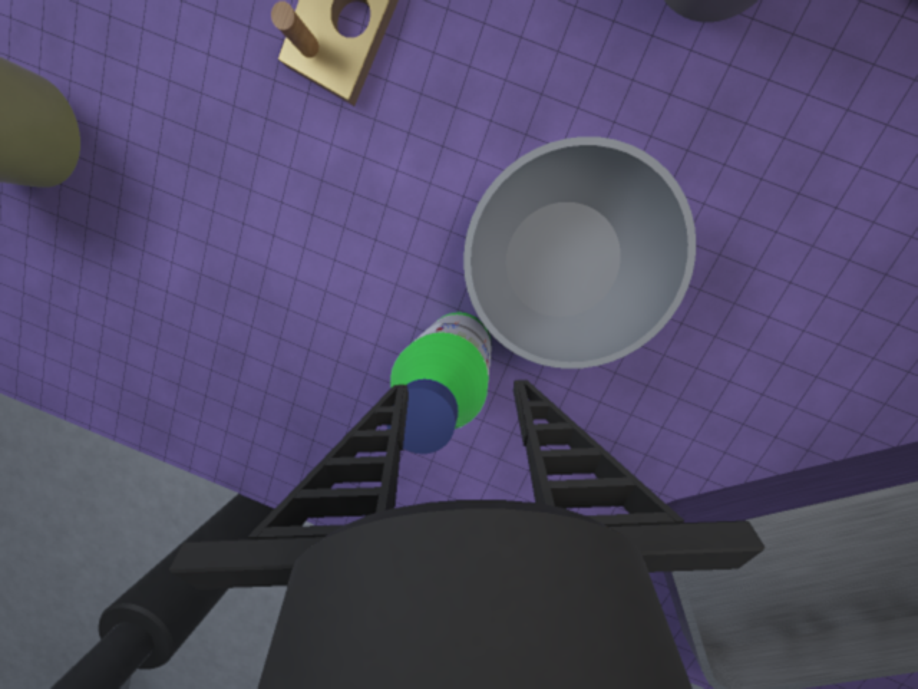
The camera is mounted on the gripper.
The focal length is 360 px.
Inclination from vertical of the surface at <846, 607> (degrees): 90
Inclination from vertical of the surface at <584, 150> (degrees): 14
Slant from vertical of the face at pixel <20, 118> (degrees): 3
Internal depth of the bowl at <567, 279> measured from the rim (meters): 0.05
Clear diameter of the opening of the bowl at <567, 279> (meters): 0.13
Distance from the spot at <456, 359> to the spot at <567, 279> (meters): 0.14
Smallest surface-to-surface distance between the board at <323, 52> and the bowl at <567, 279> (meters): 0.13
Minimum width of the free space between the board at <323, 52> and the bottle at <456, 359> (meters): 0.17
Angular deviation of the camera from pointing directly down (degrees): 14
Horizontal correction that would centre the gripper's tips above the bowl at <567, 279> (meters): 0.07
